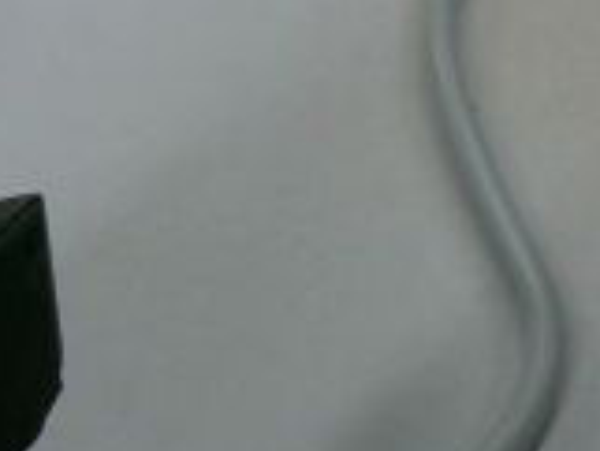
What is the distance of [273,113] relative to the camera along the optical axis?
194mm

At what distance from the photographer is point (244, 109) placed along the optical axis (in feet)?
0.641

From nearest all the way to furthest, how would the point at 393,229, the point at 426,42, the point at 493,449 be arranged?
1. the point at 493,449
2. the point at 393,229
3. the point at 426,42

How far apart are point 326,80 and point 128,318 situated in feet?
0.238

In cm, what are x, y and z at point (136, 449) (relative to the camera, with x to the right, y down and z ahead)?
(-3.1, 4.3, 16.2)

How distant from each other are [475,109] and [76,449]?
0.368 feet

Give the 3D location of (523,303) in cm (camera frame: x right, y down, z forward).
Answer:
(4.5, 1.6, 16.2)

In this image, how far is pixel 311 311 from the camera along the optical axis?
0.557ft

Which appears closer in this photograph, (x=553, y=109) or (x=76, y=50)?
(x=553, y=109)

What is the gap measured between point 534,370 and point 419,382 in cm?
2.2

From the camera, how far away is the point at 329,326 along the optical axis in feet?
0.549

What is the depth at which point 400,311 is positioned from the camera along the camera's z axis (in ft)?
0.547

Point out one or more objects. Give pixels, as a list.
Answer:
- cord (493, 214)

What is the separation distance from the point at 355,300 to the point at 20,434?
9.0 centimetres

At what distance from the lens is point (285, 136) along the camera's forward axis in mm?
190

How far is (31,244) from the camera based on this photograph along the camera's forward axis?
0.091 meters

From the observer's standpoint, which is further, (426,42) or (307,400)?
(426,42)

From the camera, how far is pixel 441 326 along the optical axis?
16.4 cm
